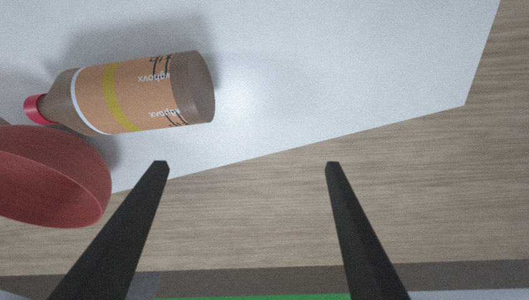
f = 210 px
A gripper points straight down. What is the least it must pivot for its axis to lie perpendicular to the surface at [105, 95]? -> 32°
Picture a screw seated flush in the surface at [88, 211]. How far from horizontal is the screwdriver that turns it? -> 12°
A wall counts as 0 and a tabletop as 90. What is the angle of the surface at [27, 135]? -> 15°
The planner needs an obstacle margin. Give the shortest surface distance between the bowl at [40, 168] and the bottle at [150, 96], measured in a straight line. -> 0.7 inches
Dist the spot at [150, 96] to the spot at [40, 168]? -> 10.9 inches
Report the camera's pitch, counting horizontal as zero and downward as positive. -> 47°
